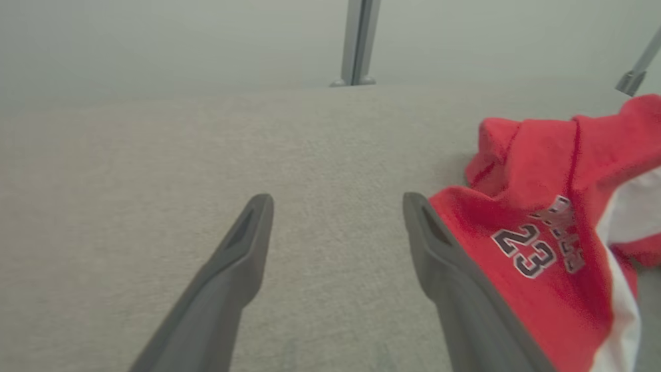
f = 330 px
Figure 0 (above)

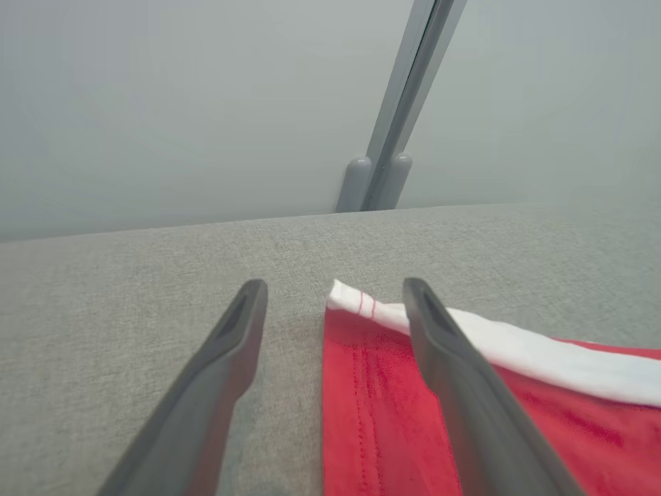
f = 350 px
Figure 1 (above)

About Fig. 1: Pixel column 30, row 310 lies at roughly 13.8 centimetres from the camera.
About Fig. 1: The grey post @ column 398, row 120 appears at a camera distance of 50.9 centimetres.
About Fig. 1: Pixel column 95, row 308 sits 14.4 centimetres from the camera.
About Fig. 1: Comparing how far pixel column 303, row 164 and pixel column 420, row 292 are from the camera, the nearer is pixel column 420, row 292.
